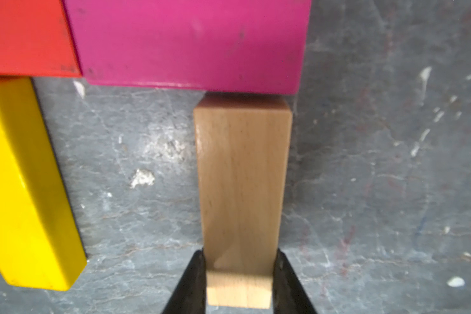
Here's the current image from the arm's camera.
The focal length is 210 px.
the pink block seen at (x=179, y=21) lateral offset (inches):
0.7 to the left
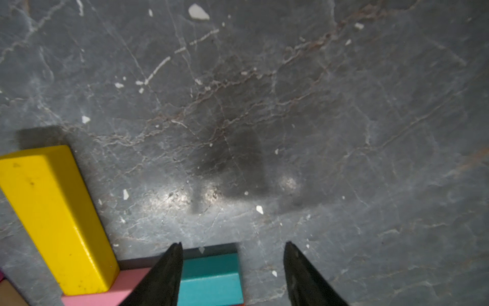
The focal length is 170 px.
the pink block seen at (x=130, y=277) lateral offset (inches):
3.0 to the left
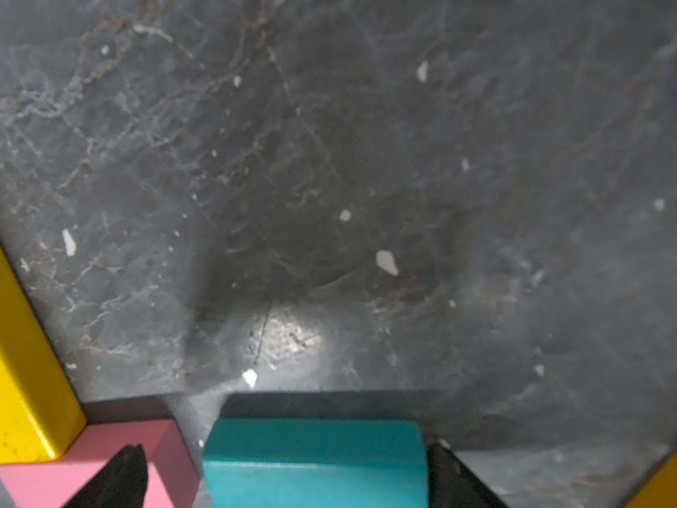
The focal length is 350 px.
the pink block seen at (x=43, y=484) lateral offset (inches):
3.2 to the left
